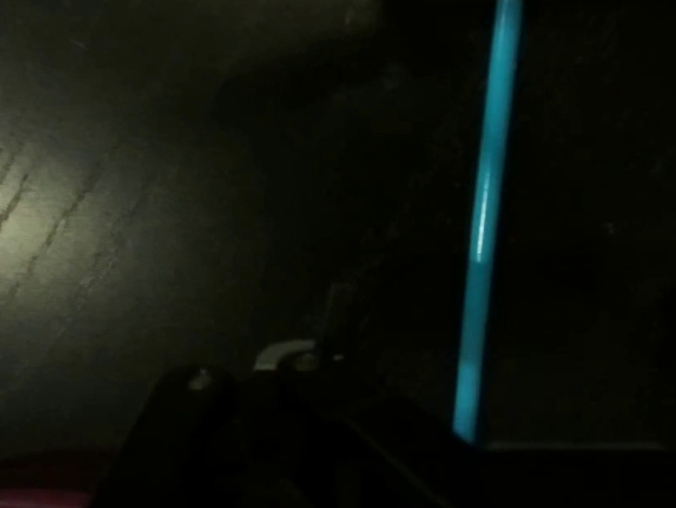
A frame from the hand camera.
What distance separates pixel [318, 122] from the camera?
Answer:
17.0 cm
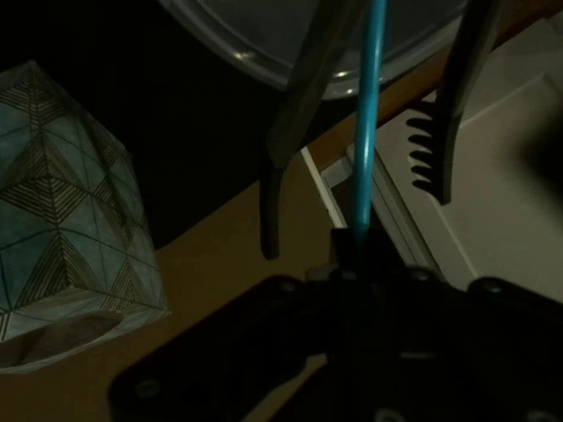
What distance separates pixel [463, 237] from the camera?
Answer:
168.4 cm
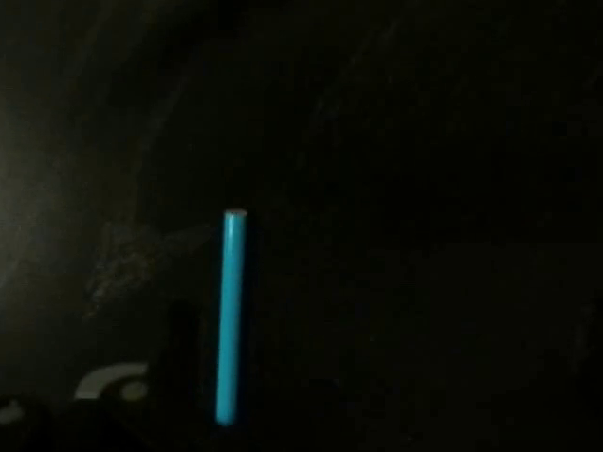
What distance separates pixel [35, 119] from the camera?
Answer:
22.0 cm
